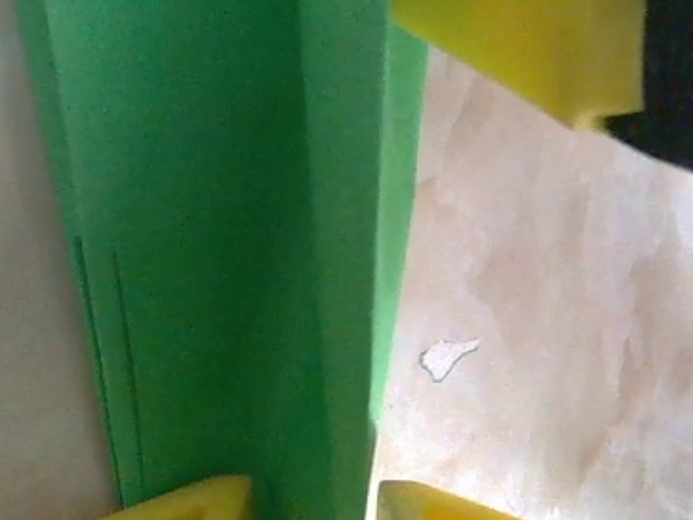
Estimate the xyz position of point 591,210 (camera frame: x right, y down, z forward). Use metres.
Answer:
(0.053, -0.011, 0.164)

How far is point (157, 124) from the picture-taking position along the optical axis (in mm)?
79

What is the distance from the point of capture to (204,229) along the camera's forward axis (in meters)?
0.084

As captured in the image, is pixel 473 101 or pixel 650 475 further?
pixel 650 475

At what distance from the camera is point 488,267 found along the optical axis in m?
0.137

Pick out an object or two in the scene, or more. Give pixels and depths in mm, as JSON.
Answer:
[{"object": "thin bright green folded paper", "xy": [208, 160], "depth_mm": 83}, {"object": "folded green sheet", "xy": [208, 122], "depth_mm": 82}]

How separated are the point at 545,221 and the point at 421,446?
0.172 feet

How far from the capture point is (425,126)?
0.119m

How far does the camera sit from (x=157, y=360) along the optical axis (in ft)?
0.276

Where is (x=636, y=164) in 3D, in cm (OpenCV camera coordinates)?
(6.8, -2.2, 17.9)

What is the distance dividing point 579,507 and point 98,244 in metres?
0.138

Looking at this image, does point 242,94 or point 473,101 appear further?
point 473,101

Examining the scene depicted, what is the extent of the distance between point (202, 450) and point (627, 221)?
0.125 metres

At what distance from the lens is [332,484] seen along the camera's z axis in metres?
0.091

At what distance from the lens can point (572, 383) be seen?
16.6cm

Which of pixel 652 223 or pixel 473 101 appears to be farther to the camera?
pixel 652 223

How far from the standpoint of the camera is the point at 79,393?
3.18 inches

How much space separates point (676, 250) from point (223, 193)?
155 mm
